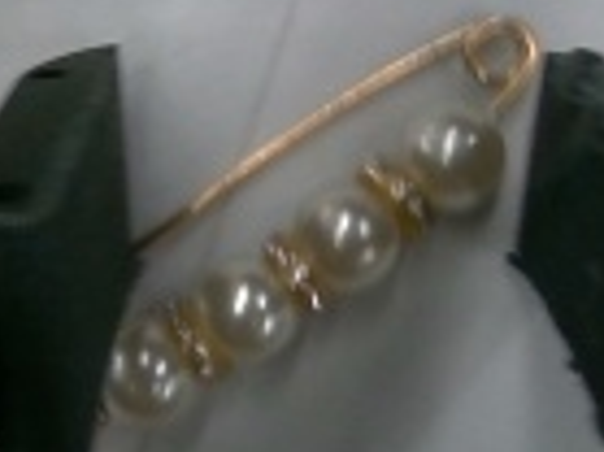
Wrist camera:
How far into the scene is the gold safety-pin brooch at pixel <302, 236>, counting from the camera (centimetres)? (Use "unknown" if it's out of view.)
10.4cm.
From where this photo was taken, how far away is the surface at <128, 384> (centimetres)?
10.5cm.
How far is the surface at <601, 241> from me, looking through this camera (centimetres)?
8.4cm.
